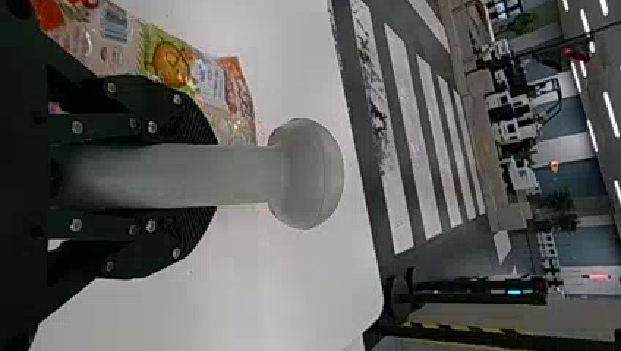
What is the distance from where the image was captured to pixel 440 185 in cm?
373.5

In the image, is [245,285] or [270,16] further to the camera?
[270,16]

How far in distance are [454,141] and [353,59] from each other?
9.677 feet

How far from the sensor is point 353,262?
540 mm

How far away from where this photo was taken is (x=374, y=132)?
2.544 metres

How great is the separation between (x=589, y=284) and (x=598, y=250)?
1.253 m

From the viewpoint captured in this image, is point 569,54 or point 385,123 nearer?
point 385,123

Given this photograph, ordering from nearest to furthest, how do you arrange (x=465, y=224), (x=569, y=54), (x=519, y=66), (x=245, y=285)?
(x=245, y=285), (x=465, y=224), (x=569, y=54), (x=519, y=66)

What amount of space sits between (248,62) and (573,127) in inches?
602.07

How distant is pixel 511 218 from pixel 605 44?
4952 mm

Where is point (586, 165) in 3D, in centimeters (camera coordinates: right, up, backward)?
(1004.6, 30.1, -1168.2)

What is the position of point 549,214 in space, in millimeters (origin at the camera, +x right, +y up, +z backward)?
(9050, -1555, -12171)

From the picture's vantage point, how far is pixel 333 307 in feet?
1.553

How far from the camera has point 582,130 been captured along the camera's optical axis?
38.762ft

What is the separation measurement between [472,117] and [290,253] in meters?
6.851

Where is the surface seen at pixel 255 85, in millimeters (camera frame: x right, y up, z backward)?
(-83, 122, -438)

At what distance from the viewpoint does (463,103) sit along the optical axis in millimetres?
6101

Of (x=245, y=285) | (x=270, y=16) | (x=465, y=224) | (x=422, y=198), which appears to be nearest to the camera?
(x=245, y=285)

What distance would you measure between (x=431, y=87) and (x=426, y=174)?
5.093ft

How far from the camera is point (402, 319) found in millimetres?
2197

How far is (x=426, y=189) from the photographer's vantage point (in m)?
3.311

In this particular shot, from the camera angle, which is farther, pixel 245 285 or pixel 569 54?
pixel 569 54

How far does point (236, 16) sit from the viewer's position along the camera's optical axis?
436 mm
